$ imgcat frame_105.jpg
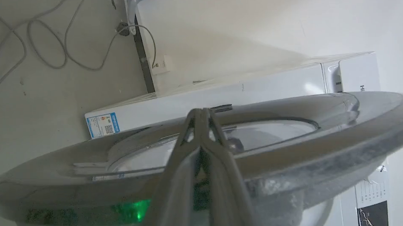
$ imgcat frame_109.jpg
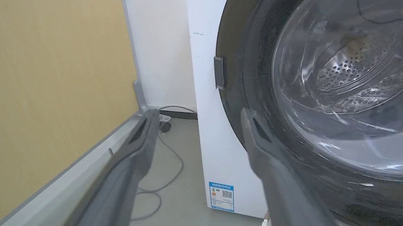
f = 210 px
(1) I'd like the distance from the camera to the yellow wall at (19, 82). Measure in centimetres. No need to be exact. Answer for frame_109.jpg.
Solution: 61 centimetres
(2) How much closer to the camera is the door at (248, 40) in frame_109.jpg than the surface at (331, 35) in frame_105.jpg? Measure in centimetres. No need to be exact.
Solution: 59 centimetres
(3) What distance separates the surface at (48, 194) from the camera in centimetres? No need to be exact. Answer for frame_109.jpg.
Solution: 76 centimetres
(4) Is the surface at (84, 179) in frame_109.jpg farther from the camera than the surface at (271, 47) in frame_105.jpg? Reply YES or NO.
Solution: NO
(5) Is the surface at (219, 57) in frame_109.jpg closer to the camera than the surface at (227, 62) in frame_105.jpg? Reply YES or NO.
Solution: YES
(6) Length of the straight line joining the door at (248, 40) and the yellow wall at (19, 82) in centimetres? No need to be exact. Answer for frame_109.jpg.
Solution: 69 centimetres
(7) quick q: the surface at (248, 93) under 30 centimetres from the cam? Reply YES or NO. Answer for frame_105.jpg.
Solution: NO
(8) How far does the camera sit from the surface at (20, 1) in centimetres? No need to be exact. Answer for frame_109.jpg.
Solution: 57 centimetres
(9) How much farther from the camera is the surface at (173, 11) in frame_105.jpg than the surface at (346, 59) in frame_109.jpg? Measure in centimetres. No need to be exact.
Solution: 71 centimetres
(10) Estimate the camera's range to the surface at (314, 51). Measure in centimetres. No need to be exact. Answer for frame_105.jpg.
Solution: 97 centimetres
